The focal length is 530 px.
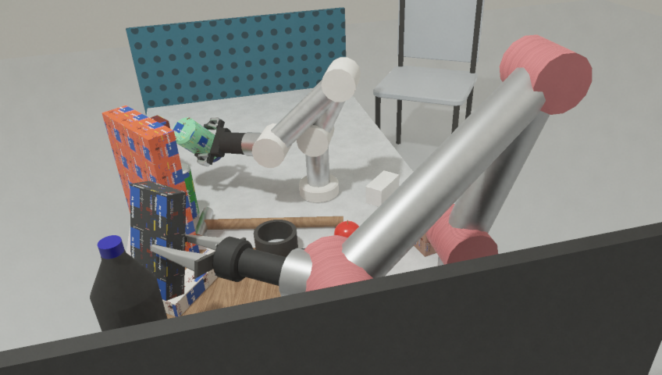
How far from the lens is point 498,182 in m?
0.850

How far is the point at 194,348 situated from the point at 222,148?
2.786 ft

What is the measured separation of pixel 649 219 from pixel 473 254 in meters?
1.836

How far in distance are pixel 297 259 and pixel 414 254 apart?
48.9cm

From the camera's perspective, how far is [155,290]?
2.366 ft

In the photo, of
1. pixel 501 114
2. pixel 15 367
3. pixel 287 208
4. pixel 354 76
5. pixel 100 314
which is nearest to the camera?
pixel 15 367

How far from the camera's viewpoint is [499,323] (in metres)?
0.577

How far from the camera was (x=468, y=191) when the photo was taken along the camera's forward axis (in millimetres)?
881

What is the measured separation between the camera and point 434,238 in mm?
938

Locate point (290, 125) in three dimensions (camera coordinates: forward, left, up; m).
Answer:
(1.202, 0.092, 0.142)

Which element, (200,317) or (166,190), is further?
(166,190)

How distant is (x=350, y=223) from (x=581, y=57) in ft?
1.861

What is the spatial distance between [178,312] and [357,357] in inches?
21.42

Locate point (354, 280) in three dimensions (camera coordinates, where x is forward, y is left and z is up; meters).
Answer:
(0.644, -0.028, -0.113)

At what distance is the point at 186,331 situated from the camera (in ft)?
1.563

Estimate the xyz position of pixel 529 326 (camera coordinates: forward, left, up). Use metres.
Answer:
(0.592, -0.223, -0.156)

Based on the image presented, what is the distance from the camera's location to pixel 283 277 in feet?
2.281

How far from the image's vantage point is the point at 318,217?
122.1 cm

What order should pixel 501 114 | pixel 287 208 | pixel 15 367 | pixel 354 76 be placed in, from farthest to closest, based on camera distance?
pixel 287 208, pixel 354 76, pixel 501 114, pixel 15 367

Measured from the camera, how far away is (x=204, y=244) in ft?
2.689

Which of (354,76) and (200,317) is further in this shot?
(354,76)

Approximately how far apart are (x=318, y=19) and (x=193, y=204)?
955 millimetres
